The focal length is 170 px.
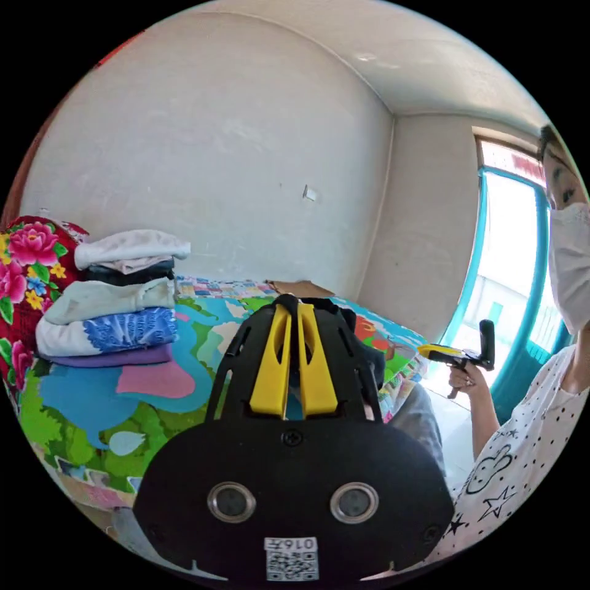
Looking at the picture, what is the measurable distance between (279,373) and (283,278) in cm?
132.0

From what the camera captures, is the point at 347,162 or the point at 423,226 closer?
the point at 347,162

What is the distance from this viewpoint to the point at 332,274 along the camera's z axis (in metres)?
1.695

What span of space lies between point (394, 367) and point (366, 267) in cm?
173.6

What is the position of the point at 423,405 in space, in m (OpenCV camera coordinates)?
(0.414, 0.343, 0.409)

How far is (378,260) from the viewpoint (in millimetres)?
1896

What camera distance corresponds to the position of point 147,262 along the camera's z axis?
0.482 m

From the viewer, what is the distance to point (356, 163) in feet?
4.374

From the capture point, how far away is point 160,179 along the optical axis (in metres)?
0.621

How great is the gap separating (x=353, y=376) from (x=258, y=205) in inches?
46.87

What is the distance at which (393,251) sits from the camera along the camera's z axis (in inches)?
69.08

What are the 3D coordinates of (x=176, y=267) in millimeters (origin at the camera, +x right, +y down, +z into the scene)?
(-721, -199, 882)

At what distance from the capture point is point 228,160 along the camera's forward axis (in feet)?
2.583

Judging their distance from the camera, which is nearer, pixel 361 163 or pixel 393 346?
pixel 393 346

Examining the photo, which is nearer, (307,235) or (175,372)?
(175,372)

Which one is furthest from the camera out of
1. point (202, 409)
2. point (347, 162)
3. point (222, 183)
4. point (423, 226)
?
point (423, 226)

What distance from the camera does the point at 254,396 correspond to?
6.4 cm

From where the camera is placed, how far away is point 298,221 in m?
1.250

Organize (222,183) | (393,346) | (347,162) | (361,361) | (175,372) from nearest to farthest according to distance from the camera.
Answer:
(361,361)
(175,372)
(393,346)
(222,183)
(347,162)

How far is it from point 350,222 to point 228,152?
124.1 centimetres

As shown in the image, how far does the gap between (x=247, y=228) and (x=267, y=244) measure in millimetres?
190

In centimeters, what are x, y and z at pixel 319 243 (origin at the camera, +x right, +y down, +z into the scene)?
(20.6, -49.8, 145.4)

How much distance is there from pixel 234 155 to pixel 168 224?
56.7cm
